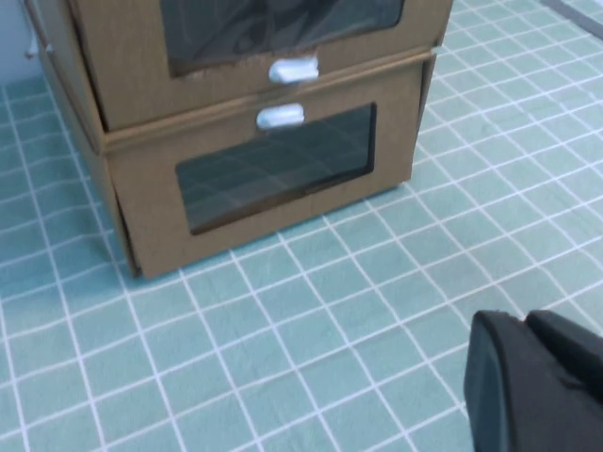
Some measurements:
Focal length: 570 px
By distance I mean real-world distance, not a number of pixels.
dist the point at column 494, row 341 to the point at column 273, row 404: 33.0 cm
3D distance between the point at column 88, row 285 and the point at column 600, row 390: 44.3 cm
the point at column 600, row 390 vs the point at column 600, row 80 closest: The point at column 600, row 390
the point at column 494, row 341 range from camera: 10.1 cm
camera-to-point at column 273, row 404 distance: 41.0 cm
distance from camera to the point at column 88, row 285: 47.2 cm
